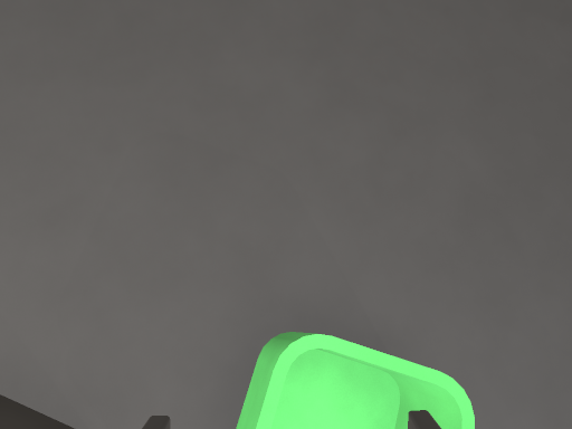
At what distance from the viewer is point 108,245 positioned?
288mm

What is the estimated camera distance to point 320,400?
0.28 m

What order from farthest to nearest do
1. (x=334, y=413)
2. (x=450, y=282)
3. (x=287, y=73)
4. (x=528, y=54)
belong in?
(x=528, y=54), (x=287, y=73), (x=450, y=282), (x=334, y=413)

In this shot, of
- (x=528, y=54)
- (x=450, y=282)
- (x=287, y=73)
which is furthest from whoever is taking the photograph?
(x=528, y=54)

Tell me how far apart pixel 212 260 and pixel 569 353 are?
0.28m

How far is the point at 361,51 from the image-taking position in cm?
36.3

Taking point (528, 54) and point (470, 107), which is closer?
point (470, 107)

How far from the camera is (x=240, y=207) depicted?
31.0 cm

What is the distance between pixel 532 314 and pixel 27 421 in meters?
0.35

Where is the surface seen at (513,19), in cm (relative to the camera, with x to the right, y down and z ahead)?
(21.8, -18.7, 40.1)

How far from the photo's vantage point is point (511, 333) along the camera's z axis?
1.046ft

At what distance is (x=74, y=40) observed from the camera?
0.32m

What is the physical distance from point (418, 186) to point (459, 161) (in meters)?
0.05

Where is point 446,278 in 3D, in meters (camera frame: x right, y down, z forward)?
(0.123, 0.049, 0.322)

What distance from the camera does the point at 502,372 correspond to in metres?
0.31

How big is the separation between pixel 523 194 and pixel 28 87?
40.0 centimetres

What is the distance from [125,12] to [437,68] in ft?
0.88

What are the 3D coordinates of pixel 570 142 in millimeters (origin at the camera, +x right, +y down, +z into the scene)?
(255, -65, 374)

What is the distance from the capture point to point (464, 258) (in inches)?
12.93

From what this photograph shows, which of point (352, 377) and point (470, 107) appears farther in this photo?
point (470, 107)

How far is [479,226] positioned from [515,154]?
0.255ft

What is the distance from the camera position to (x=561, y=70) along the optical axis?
39.4 centimetres

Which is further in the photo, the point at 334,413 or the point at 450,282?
the point at 450,282
